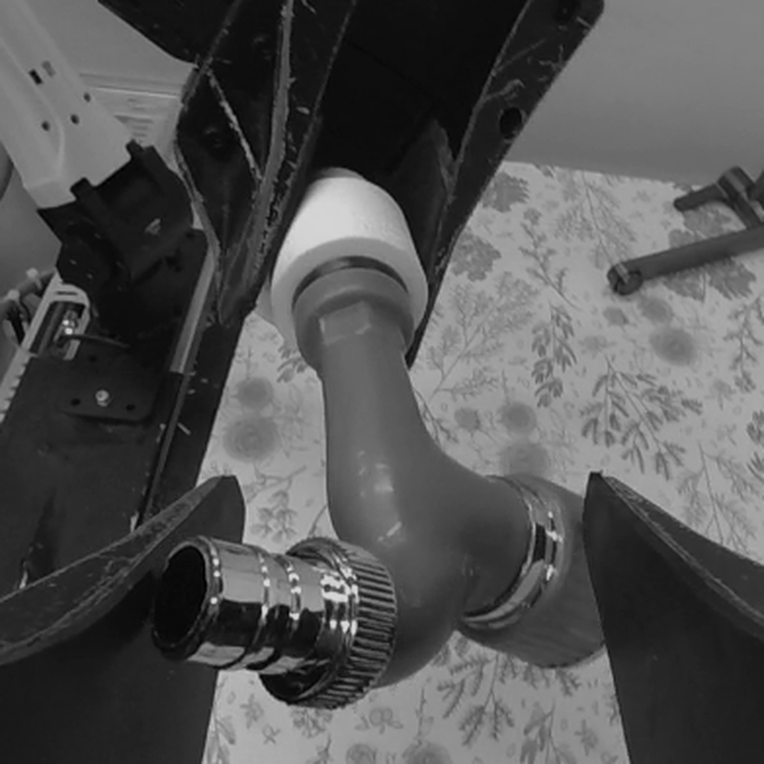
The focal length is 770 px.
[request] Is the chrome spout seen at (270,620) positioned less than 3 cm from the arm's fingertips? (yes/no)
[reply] no
